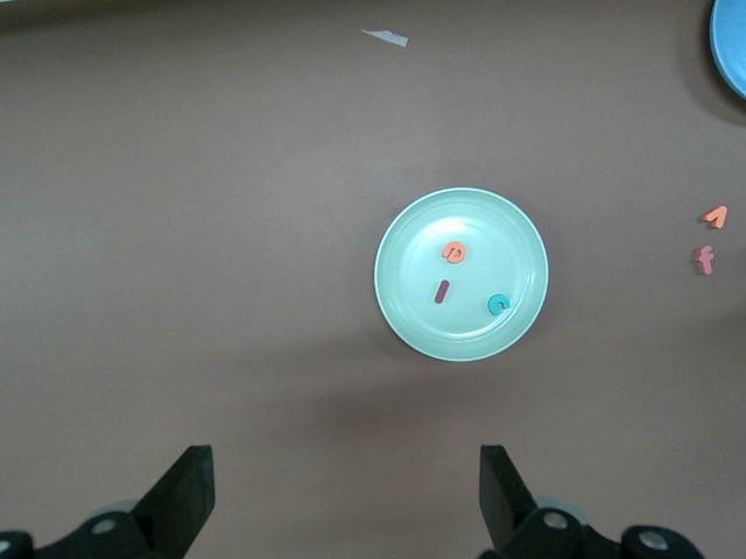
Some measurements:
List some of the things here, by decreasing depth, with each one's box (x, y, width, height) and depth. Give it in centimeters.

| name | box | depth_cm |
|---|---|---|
| blue plate | [374, 187, 174, 174] | 53.0 |
| pink letter | [696, 246, 17, 29] | 52.8 |
| orange letter | [442, 241, 24, 22] | 52.3 |
| white paper scrap | [361, 29, 47, 19] | 51.3 |

